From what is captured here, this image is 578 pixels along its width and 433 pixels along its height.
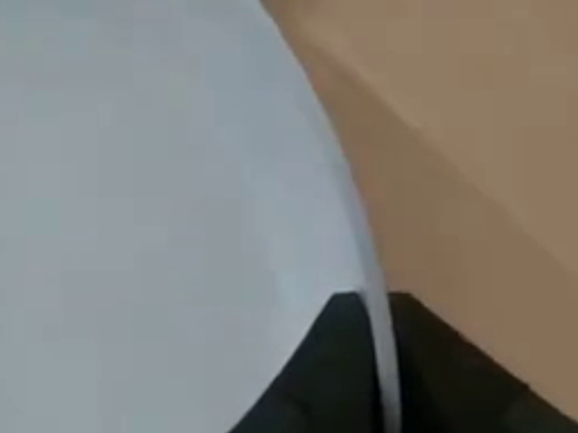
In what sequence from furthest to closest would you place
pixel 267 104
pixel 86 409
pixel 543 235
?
1. pixel 543 235
2. pixel 86 409
3. pixel 267 104

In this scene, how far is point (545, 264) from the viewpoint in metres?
0.21

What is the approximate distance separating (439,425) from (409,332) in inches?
0.67

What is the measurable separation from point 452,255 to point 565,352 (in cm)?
4.2

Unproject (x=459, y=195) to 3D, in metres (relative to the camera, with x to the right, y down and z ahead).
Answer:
(0.051, -0.006, 0.217)

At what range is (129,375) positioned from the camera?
0.13 m

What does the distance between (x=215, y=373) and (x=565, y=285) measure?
12.3 centimetres

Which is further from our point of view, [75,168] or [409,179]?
[409,179]

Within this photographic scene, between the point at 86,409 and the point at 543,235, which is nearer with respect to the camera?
the point at 86,409

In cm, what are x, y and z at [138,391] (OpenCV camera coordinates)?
(-2.7, 3.1, 13.2)

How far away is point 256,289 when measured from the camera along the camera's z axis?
4.87 inches

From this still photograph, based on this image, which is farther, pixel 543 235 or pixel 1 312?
pixel 543 235

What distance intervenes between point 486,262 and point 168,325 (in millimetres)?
115

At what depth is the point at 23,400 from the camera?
0.455 ft

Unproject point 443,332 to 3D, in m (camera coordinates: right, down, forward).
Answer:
(0.019, 0.014, 0.090)

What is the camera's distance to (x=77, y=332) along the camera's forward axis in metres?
0.14

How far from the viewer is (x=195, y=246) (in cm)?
12.7

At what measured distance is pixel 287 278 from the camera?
121mm

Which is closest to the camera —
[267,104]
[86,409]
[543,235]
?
[267,104]

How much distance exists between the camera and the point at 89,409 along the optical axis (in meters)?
0.14

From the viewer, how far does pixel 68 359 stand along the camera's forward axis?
0.446 ft

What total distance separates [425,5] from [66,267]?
0.475ft

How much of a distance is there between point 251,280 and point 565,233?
0.12 m
